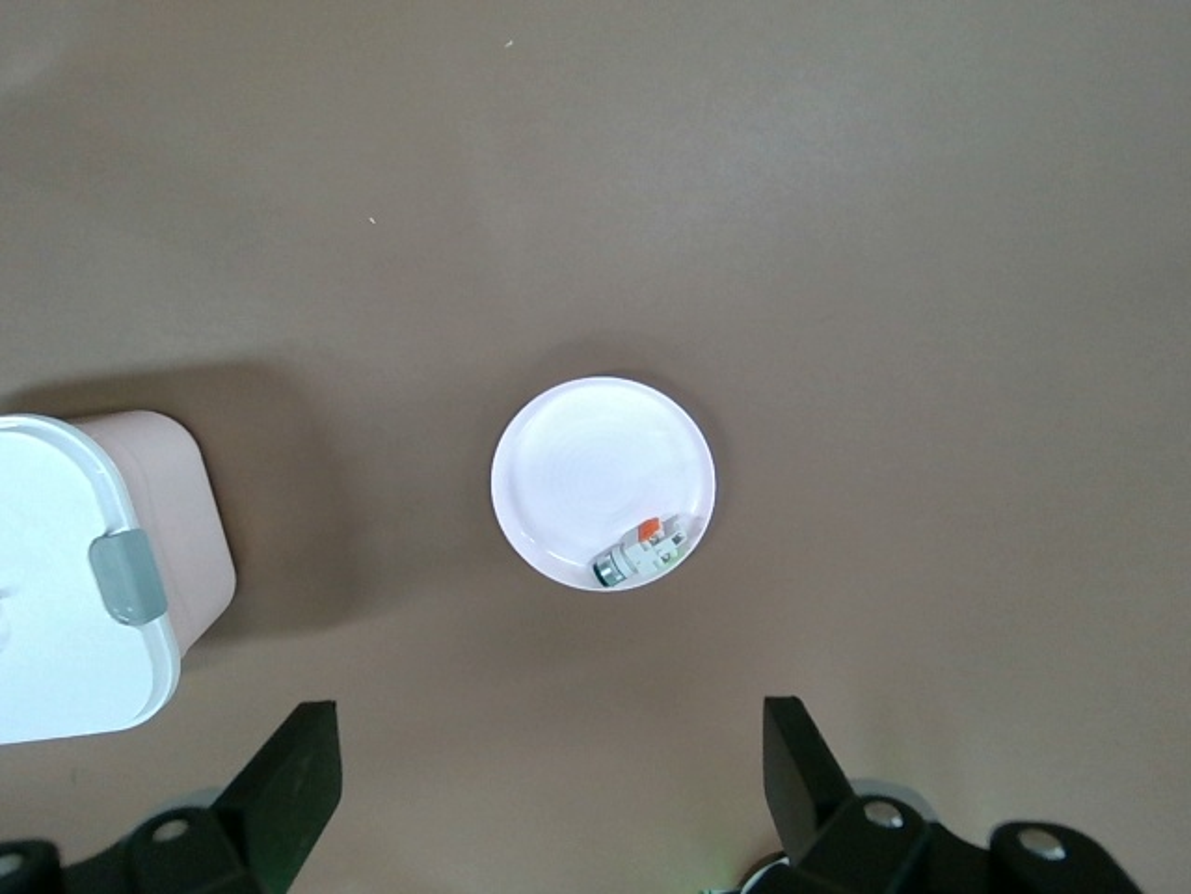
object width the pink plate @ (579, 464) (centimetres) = 18.4
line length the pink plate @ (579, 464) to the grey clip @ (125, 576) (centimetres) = 33.6
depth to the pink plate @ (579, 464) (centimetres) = 60.2
